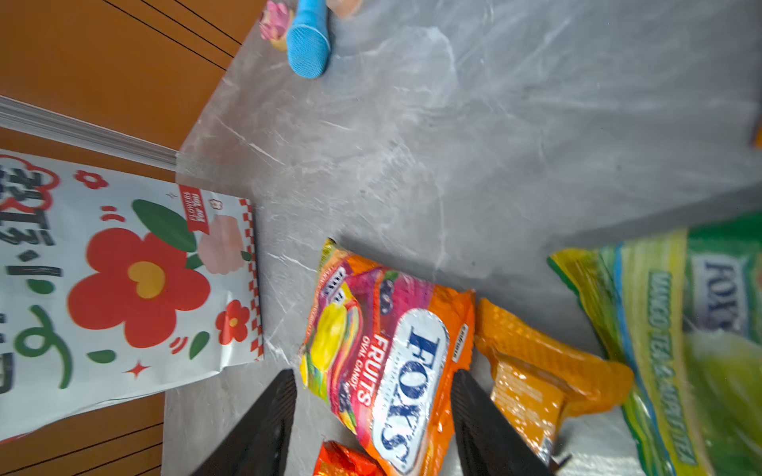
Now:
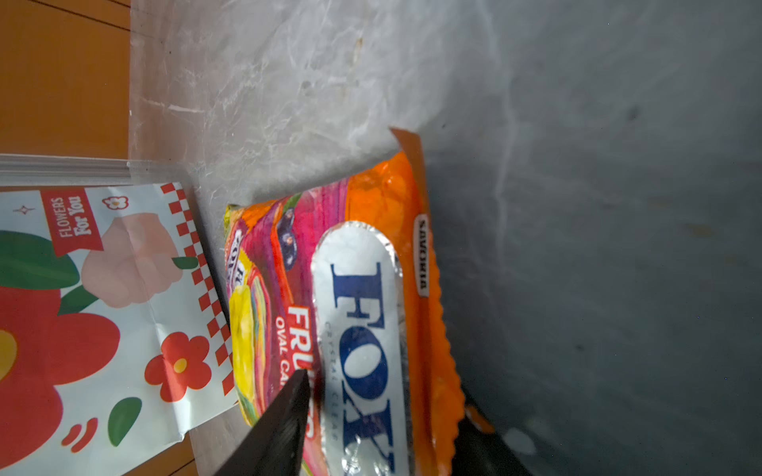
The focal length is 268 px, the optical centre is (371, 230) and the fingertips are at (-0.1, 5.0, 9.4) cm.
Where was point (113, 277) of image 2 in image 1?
[212, 253]
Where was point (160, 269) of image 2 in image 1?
[234, 256]
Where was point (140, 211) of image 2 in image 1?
[228, 214]
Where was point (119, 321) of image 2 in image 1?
[211, 282]
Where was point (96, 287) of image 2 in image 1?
[203, 257]
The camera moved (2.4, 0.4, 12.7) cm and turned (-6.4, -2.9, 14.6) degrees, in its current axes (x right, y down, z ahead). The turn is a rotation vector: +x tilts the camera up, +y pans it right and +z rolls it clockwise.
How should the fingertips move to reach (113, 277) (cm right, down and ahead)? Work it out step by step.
Same point in image 1: (212, 253)
Lens distortion: small
Without the rotation = (212, 253) rotated by (6.4, 2.9, -14.6) degrees = (238, 259)
Parallax in x = 238 - 113 = 125 px
Pixels from centre = 238 - 371 = -133 px
Depth = (focal length * move right - pixels from centre * move ahead) / parallax = (268 * 2.4 - (-133) * 12.7) / 125 = (643.2 - (-1689.1)) / 125 = 2332.3 / 125 = 18.7 cm
Right of the camera ~ -18.1 cm
Down from the camera ~ 3.0 cm
From the fingertips = (right, down, depth) - fingertips = (-18.1, 3.0, 18.7) - (-0.1, 5.0, 9.4) = (-18.0, -2.0, 9.3) cm
Would closing now pinch that exact spot? no
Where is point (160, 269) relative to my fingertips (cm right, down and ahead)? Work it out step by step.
Same point in image 1: (234, 256)
Lens distortion: small
Without the rotation = (234, 256) rotated by (6.4, 2.9, -14.6) degrees = (259, 257)
Parallax in x = 259 - 160 = 99 px
Pixels from centre = 259 - 371 = -112 px
Depth = (focal length * move right - pixels from centre * move ahead) / parallax = (268 * 2.4 - (-112) * 12.7) / 99 = (643.2 - (-1422.4)) / 99 = 2065.6 / 99 = 20.9 cm
Right of the camera ~ -16.5 cm
Down from the camera ~ 2.8 cm
From the fingertips = (right, down, depth) - fingertips = (-16.5, 2.8, 20.9) - (-0.1, 5.0, 9.4) = (-16.4, -2.2, 11.5) cm
Would closing now pinch that exact spot? no
